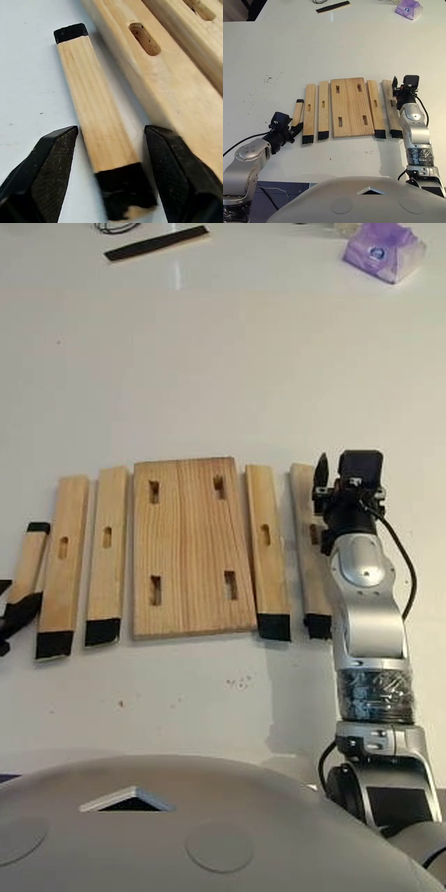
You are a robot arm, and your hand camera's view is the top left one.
How far back from the lens is the crossbar at column 94, row 116?
Answer: Close to 92 millimeters.
How far back from the lens is pixel column 5, row 153?
Answer: Close to 92 millimeters.
How far back from the lens is pixel column 104, row 113?
Answer: Close to 92 millimeters.
How far back from the lens is pixel column 74, row 37?
Answer: Close to 121 millimeters.
How far back from the lens is pixel column 110, row 136?
Answer: Close to 86 millimeters.
How far back from the lens is pixel column 207, row 21?
Answer: Close to 106 millimeters.
How far does the camera sit from pixel column 189, row 90?
Answer: Its depth is about 88 millimeters.
